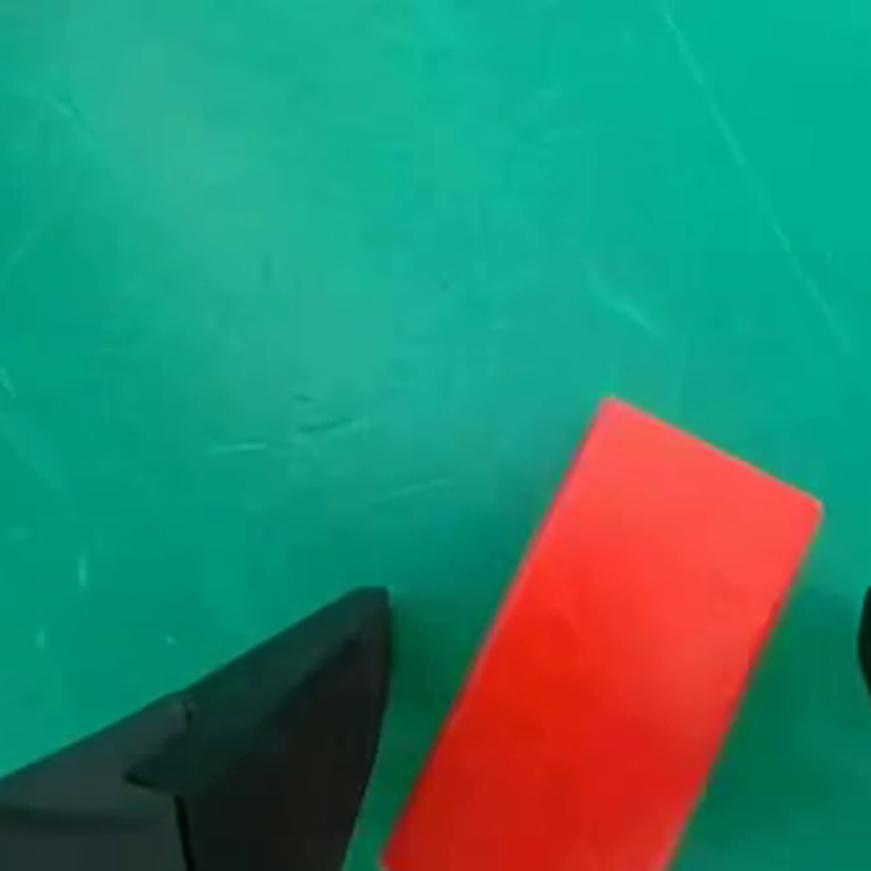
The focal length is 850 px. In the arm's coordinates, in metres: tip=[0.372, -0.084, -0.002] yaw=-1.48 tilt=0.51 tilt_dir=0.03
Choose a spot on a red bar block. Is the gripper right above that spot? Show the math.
Red bar block: pixel (615, 665)
Spot straight below the gripper: (623, 620)
Gap right in the picture ≈ -0.002 m
Gap up in the picture ≈ -0.005 m
Picture right, in the arm's axes = (cos(yaw), sin(yaw)) = (cos(-1.48), sin(-1.48)) = (0.091, -0.996)
Picture up, in the arm's axes = (-sin(yaw), cos(yaw)) = (0.996, 0.091)
Move = gap right × picture right + gap up × picture up = -0.002 × (0.091, -0.996) + (-0.005) × (0.996, 0.091) = (-0.005, 0.002) m
Target = tip + move = (0.372, -0.084) + (-0.005, 0.002) = (0.367, -0.082) m
Length of the move = √((-0.005)² + 0.002²) = 0.005 m
Lined up (within 0.02 m)? 0.005 < 0.02, so yes
